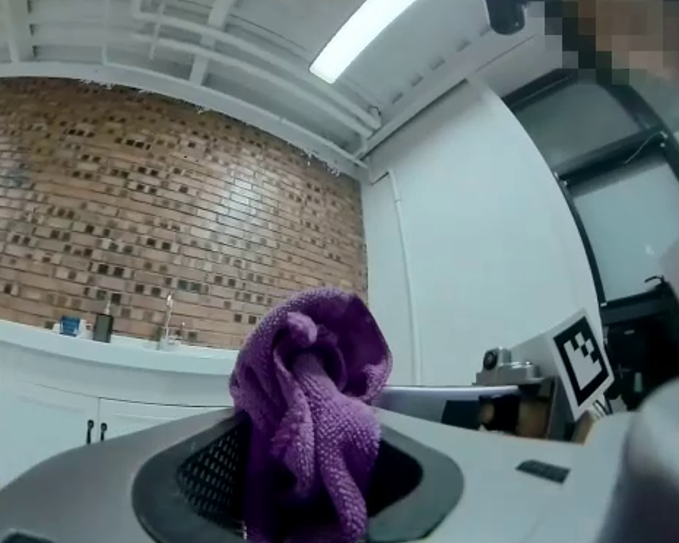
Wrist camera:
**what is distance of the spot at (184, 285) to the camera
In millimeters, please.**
It's roughly 897 millimeters from the lens.

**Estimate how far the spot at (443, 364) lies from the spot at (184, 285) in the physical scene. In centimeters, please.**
~149.4 centimeters

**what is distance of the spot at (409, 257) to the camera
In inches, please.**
About 63.3 inches.

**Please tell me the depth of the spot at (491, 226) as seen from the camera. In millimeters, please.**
Looks like 1242 millimeters.

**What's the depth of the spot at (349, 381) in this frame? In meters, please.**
That's 0.098 meters.

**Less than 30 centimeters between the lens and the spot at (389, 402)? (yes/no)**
Yes.

